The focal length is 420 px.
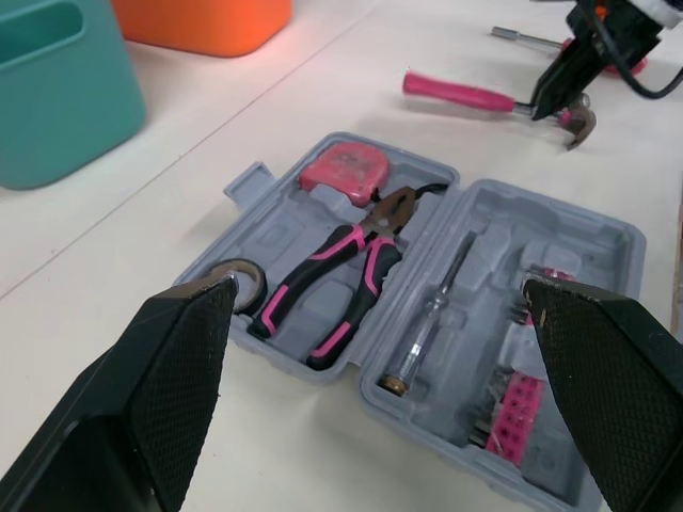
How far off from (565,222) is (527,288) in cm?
22.1

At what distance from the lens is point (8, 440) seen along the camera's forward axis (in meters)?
0.222

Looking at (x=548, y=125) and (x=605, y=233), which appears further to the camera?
(x=548, y=125)

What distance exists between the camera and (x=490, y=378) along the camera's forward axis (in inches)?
8.76

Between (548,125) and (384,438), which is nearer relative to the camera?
(384,438)

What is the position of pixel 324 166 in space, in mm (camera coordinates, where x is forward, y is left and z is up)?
(328, 15, 68)

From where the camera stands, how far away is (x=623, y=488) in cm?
6.6

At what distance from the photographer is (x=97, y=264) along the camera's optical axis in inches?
11.92

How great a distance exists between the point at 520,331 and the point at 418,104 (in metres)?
0.272

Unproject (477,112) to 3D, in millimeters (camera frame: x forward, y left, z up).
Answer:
(406, -130, 138)

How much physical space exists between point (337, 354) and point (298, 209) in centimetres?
12.4

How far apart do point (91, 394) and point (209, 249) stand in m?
0.228

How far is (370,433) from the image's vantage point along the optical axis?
8.42 inches

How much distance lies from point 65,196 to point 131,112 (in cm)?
9.9

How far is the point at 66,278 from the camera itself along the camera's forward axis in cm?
29.5

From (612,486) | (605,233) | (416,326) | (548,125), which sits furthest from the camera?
(548,125)

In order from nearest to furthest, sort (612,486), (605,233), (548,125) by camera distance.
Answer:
(612,486)
(605,233)
(548,125)

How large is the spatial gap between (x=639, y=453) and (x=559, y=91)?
369 millimetres

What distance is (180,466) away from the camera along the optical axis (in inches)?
2.70

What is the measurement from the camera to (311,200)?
31.6 cm

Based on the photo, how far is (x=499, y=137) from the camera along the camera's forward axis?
1.246 feet

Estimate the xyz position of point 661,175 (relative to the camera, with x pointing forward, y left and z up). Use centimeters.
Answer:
(34.0, -26.0, 6.5)

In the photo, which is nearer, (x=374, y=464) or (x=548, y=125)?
(x=374, y=464)
